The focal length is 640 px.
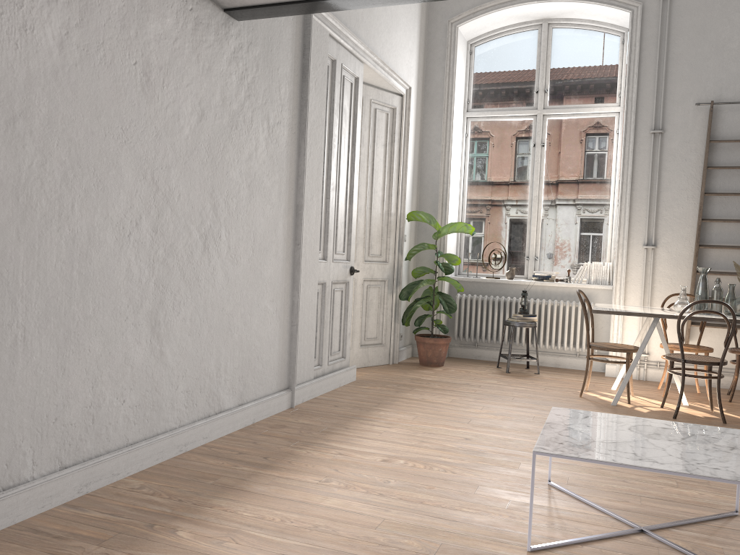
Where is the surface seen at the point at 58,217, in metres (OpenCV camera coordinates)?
(-1.28, -0.27, 2.63)

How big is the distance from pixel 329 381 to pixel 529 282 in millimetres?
2954

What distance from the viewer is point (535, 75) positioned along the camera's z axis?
7.35 m

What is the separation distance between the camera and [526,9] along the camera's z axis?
7.03 m

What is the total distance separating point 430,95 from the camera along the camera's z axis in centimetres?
729

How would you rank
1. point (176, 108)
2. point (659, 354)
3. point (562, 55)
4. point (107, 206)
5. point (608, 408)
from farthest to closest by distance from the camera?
point (562, 55) > point (659, 354) > point (608, 408) > point (176, 108) > point (107, 206)

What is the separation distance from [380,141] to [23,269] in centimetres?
448

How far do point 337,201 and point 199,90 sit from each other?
2.03m

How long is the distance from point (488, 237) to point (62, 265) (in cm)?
563

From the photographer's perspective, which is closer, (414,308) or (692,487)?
(692,487)

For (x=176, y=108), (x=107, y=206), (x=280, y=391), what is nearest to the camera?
(x=107, y=206)

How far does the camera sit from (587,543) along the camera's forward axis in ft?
8.42

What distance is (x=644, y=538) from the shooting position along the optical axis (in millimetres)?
2634

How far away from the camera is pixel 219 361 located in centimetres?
378

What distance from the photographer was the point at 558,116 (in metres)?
7.27

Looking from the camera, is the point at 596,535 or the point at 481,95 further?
the point at 481,95

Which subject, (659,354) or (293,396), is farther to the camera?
(659,354)

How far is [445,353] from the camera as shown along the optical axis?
677 centimetres

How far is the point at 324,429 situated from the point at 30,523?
1.88m

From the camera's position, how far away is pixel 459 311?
740 cm

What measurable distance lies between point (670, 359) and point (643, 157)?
2459mm

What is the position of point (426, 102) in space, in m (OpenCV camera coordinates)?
(0.64, -2.06, 7.31)

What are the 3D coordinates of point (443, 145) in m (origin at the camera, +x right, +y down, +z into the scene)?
(0.83, -1.55, 7.22)
